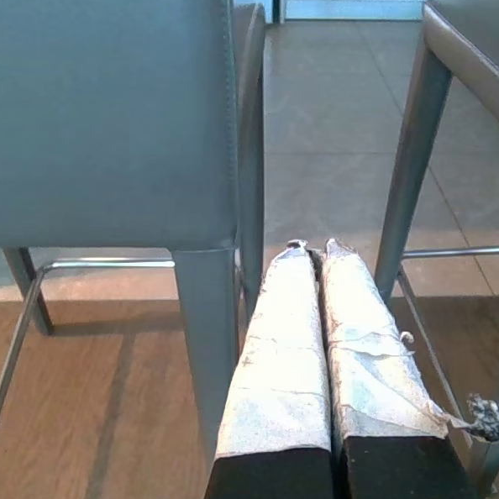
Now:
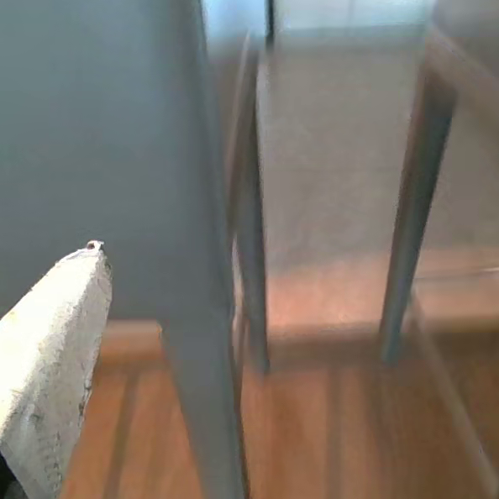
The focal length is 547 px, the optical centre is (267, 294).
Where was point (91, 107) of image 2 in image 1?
[124, 30]
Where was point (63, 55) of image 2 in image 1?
out of view
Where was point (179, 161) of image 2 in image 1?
[198, 86]
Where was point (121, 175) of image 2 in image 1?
[145, 96]
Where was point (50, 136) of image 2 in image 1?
[86, 56]
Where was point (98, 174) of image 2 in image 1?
[125, 94]
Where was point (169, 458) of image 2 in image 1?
[161, 414]
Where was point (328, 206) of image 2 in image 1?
[324, 186]
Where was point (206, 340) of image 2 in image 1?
[210, 264]
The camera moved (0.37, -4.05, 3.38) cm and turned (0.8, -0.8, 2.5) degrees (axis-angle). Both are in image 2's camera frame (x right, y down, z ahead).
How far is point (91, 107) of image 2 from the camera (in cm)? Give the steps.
Match in image 1: (124, 30)
Lens distortion: small
Corrected for the turn = (124, 30) rotated by (-0.8, 0.8, -2.5) degrees = (122, 47)
Shift in y = 47 - 107 = -60 px
Pixels from centre = 47 - 294 = -247 px
Depth = (focal length · move down - pixels from centre · move ahead) / shift = (547 · (-4.05) - (-247) · 3.38) / (-60) = (-2215.35 - (-834.86)) / (-60) = -1380.49 / (-60) = 23.0 cm
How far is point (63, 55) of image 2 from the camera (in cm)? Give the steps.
Match in image 1: out of view, so can't triangulate
Depth ≈ 21.1 cm
